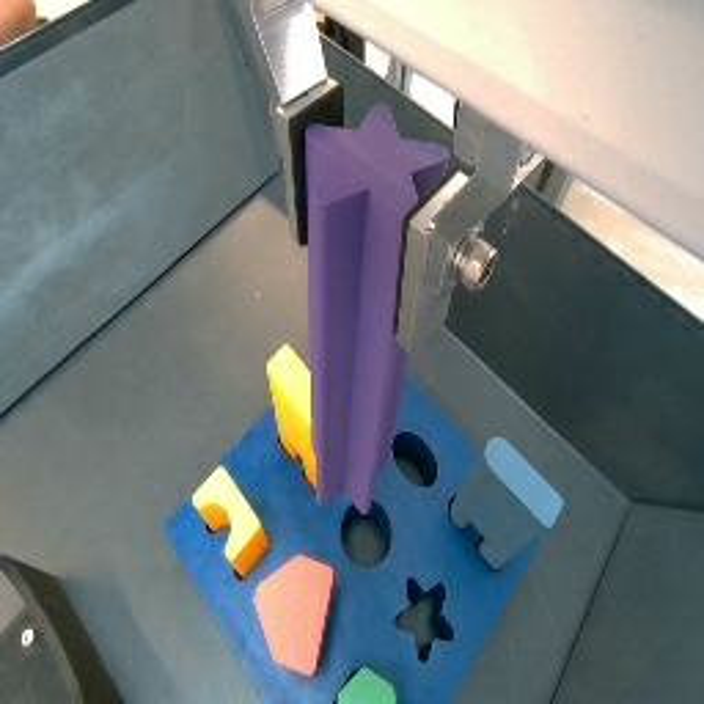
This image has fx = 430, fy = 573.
Query: Compute the depth of the spot at pixel <529, 620> in camera coordinates. Use m.
Result: 0.379 m
Query: I'm trying to tell which is farther from the camera, the spot at pixel <325, 339> or the spot at pixel <490, 559>.
Result: the spot at pixel <490, 559>
Query: how far the spot at pixel <92, 235> from the spot at pixel <298, 141>
Use m.
Result: 0.436 m
Query: does the spot at pixel <562, 565> sit further than 0.8 m away from the lens
Result: no
Query: Which of these is closer to the viewer: the spot at pixel <92, 235> or the spot at pixel <699, 499>?
Result: the spot at pixel <699, 499>
Query: If you stretched a string from the spot at pixel <529, 620> straight to the spot at pixel <325, 339>, how long would it be in m?
Result: 0.338 m
